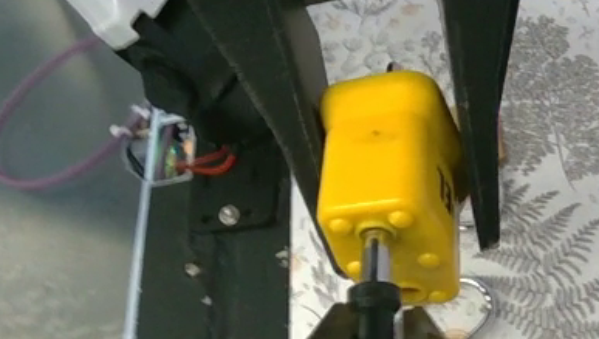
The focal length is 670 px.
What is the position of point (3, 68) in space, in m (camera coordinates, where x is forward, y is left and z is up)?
(0.703, 0.285, 0.096)

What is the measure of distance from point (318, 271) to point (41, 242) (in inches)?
9.67

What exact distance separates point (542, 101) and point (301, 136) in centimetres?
39.4

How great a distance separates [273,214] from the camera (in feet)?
1.69

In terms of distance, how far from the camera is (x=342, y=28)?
0.59 meters

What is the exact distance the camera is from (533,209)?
1.493 ft

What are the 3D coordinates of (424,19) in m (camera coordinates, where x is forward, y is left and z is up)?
(0.568, -0.106, 0.126)

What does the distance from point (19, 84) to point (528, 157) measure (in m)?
0.48

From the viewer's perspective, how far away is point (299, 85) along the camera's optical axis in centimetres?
14.5

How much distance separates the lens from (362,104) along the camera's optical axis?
145 mm

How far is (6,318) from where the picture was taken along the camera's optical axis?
0.55 meters

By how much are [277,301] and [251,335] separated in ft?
0.10

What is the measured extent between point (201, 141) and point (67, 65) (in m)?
0.20

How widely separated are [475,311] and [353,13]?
11.45 inches

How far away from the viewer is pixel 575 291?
418mm

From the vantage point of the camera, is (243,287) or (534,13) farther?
(534,13)

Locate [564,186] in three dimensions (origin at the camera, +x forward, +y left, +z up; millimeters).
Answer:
(456, -187, -11)

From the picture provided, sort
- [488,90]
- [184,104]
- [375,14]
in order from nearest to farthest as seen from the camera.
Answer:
1. [488,90]
2. [184,104]
3. [375,14]

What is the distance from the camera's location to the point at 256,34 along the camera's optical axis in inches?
5.50

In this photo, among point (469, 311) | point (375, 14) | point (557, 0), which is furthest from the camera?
point (375, 14)

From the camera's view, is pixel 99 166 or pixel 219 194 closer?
pixel 219 194

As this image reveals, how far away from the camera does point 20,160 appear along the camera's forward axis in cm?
63.3

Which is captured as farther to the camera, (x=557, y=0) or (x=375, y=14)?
(x=375, y=14)
